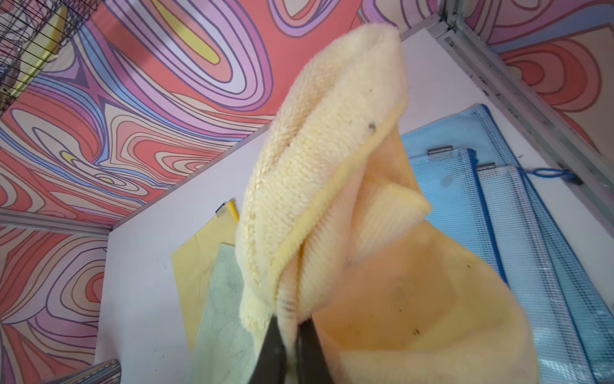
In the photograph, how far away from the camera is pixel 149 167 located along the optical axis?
626mm

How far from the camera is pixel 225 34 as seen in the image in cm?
40.6

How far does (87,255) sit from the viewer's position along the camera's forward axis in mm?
748

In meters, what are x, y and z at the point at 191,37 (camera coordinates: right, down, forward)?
(-0.196, -0.268, 0.399)

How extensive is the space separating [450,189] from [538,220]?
0.10m

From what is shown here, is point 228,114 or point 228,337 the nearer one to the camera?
point 228,337

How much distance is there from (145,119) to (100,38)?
0.17 meters

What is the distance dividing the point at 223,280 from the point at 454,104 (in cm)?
57.3

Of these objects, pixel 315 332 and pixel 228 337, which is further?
pixel 228 337

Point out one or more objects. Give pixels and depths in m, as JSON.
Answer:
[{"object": "pale yellow cloth", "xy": [326, 166], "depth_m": 0.074}]

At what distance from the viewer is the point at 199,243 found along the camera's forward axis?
56.1 cm

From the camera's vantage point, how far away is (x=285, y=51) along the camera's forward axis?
17.99 inches

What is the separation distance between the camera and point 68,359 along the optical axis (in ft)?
2.03

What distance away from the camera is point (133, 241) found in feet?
2.29

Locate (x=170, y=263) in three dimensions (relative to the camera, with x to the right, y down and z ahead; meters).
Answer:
(-0.350, 0.182, 0.591)

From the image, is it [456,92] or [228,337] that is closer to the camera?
[456,92]

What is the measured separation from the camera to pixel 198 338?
1.572 ft

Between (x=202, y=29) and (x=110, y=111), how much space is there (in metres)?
0.28
